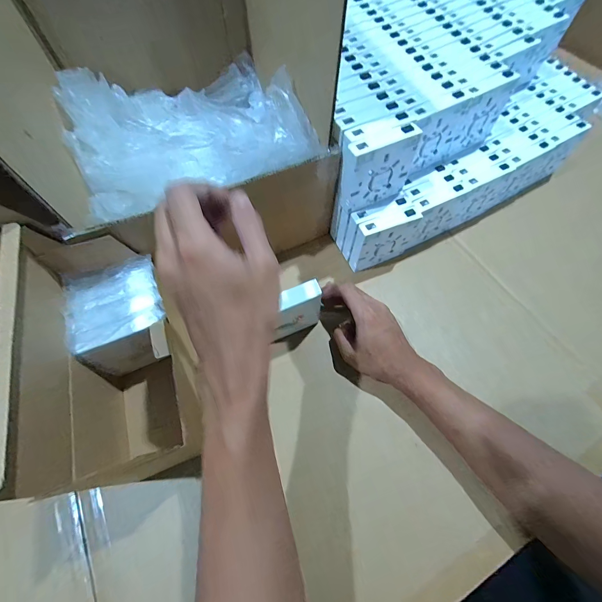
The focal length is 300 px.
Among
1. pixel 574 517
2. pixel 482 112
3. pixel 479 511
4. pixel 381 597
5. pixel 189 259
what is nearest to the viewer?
pixel 189 259

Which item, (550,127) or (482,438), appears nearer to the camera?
(482,438)

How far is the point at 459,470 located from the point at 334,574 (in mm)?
167

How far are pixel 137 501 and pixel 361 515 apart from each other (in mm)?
249

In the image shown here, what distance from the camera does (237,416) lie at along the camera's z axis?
7.87 inches

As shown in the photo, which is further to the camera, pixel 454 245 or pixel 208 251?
pixel 454 245

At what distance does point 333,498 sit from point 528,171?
0.546 meters

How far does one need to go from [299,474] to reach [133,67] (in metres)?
0.596

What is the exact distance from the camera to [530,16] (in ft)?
1.462

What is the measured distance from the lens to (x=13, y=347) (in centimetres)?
21.1

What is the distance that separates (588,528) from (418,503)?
13.6cm

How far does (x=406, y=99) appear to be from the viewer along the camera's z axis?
1.192ft

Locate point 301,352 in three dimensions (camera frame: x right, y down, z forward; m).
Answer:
(0.000, 0.066, 0.392)

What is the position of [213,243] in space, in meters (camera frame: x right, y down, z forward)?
(-0.057, -0.037, 0.196)

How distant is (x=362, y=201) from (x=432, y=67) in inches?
7.75

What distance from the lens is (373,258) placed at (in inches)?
17.30

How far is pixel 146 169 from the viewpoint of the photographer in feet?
1.095

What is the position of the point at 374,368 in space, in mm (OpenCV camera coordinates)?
(86, 79, 351)

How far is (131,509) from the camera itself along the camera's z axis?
0.333 meters

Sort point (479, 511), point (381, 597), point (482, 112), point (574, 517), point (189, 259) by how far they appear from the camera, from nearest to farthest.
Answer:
point (189, 259) → point (574, 517) → point (381, 597) → point (479, 511) → point (482, 112)

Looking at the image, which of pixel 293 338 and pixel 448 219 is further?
pixel 448 219

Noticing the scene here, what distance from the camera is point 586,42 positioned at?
30.59 inches

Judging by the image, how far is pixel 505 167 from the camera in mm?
431
